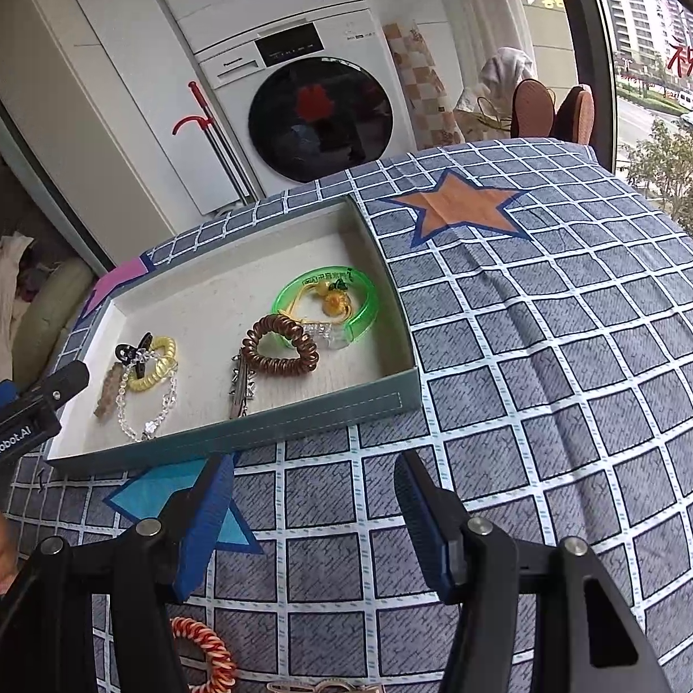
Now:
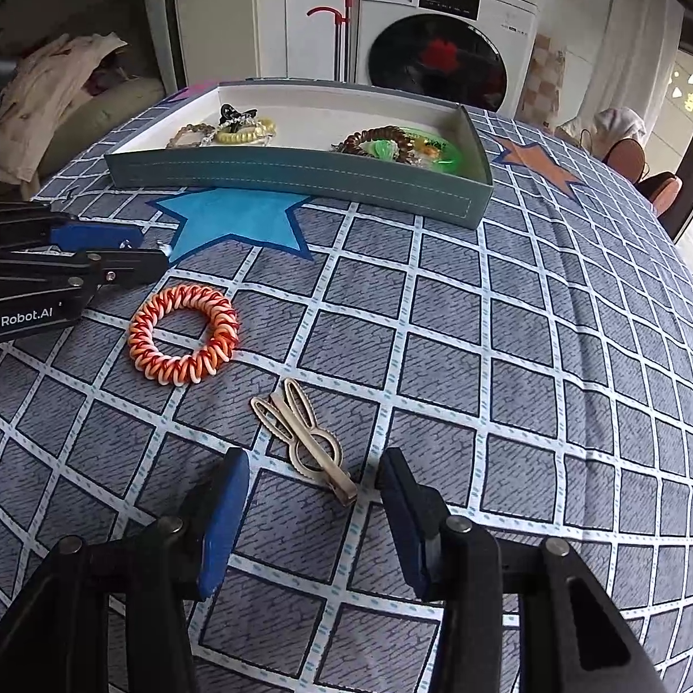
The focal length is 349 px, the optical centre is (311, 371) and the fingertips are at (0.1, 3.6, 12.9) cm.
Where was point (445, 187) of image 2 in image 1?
[367, 396]
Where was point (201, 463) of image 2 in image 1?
out of view
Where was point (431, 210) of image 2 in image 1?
[361, 418]
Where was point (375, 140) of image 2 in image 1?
[271, 332]
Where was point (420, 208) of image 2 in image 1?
[349, 421]
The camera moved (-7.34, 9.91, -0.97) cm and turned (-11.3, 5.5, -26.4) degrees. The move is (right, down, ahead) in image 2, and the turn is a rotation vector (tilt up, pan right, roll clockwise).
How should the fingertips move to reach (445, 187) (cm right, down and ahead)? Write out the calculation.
Match in image 1: (367, 396)
Lens distortion: too large to triangulate
Depth by eye ≈ 18.1 cm
Right of the camera ≈ 8.2 cm
Down from the camera ≈ -11.3 cm
From the fingertips = (right, down, depth) − fingertips = (8.2, -11.3, 18.1) − (0.1, 3.6, 12.9) = (8.1, -14.9, 5.2) cm
If I closed now, would that point be between the fingertips? no
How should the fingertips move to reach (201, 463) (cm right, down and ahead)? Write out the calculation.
Match in image 1: out of view, so can't triangulate
Depth by eye ≈ 12.7 cm
Right of the camera ≈ -4.2 cm
Down from the camera ≈ 3.6 cm
From the fingertips = (right, down, depth) − fingertips = (-4.2, 3.6, 12.7) − (0.1, 3.6, 12.9) = (-4.3, 0.0, -0.2) cm
If I closed now, would that point be between the fingertips? maybe
